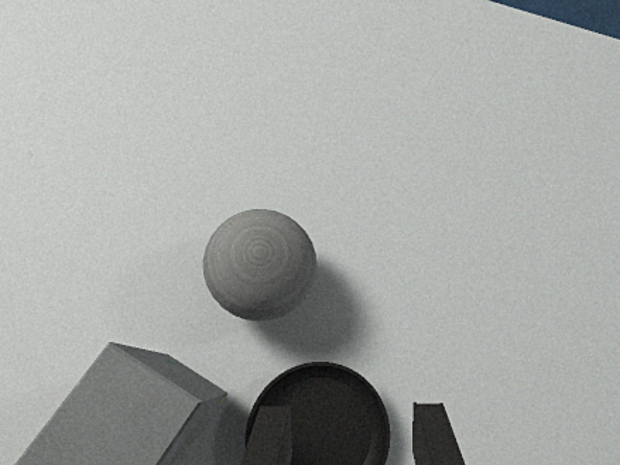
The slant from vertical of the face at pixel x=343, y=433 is 90°.
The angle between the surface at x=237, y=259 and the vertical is 68°.
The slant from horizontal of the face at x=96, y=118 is 0°.
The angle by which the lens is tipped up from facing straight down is 17°.
